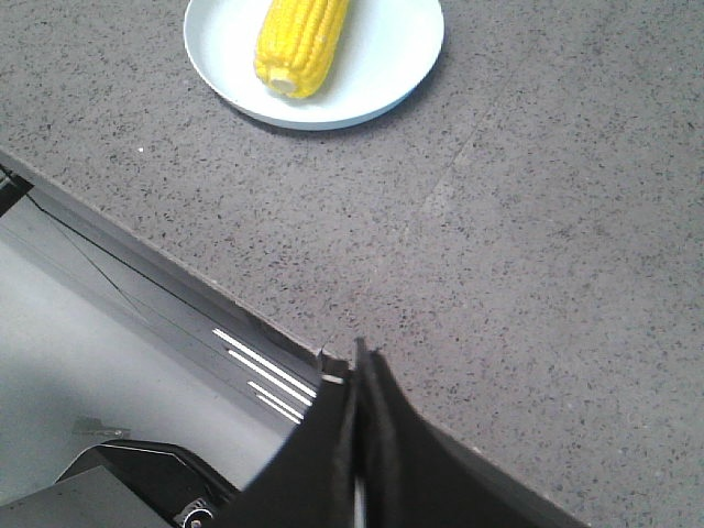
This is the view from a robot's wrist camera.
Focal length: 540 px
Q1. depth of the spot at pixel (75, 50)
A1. Around 0.397 m

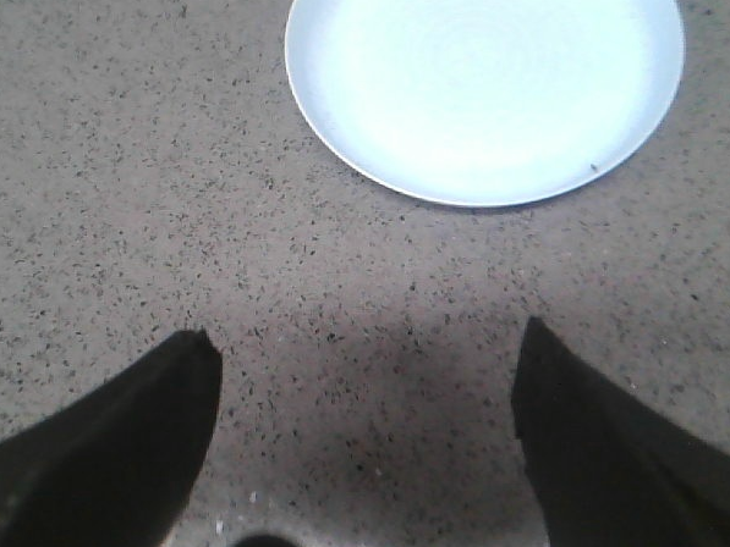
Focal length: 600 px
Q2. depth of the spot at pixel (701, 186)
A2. Around 0.263 m

